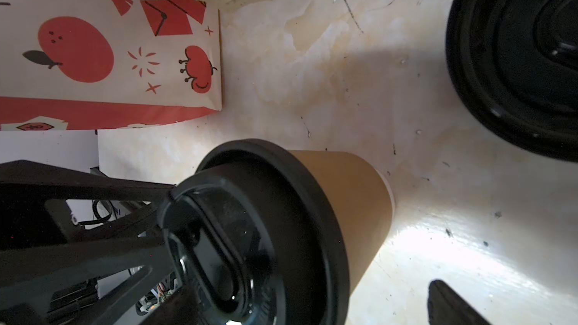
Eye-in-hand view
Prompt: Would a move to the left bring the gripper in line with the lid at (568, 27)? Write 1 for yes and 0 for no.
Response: 0

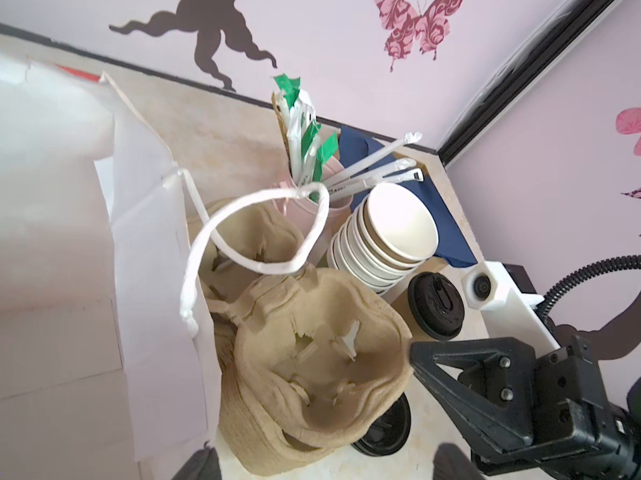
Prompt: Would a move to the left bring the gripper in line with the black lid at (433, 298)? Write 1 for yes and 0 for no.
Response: 0

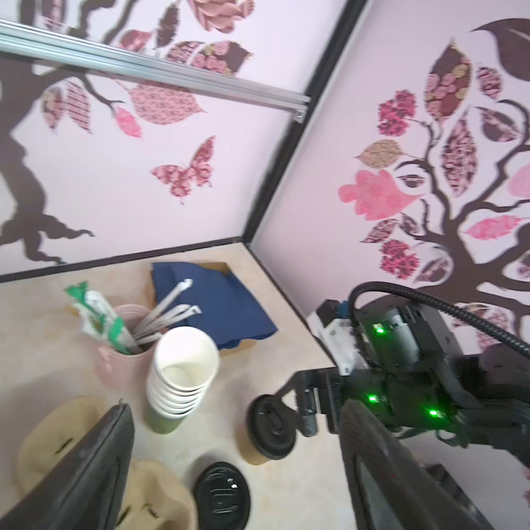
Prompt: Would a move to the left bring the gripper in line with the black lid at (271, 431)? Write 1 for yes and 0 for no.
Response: 0

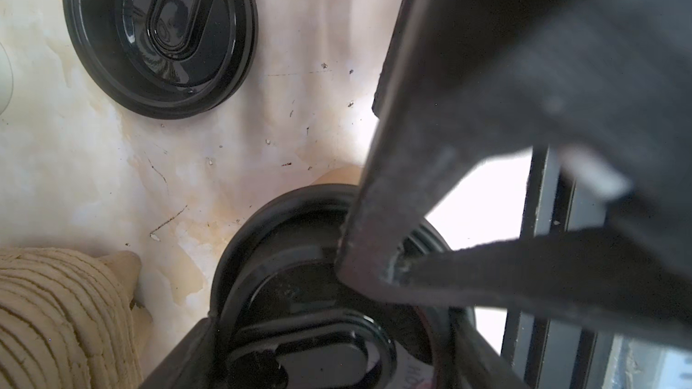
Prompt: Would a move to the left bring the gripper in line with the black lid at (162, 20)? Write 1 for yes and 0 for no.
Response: 1

